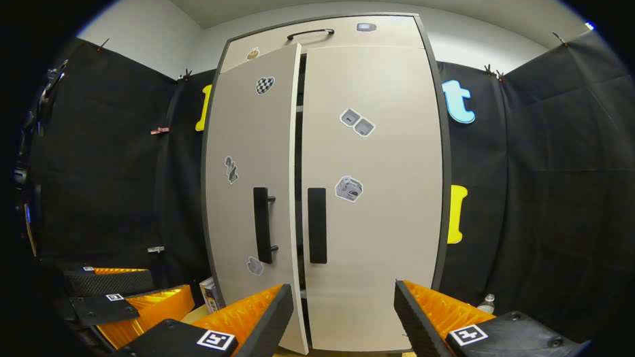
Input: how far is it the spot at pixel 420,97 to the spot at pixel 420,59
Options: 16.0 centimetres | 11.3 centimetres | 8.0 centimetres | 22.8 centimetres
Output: 11.3 centimetres
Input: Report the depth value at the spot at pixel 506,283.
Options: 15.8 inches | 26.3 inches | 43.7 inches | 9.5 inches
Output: 26.3 inches
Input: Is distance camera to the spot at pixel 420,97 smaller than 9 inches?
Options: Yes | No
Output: No
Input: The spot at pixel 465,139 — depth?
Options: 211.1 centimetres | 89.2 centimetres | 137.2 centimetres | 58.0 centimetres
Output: 89.2 centimetres
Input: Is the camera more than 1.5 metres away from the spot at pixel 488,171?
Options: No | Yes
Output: No
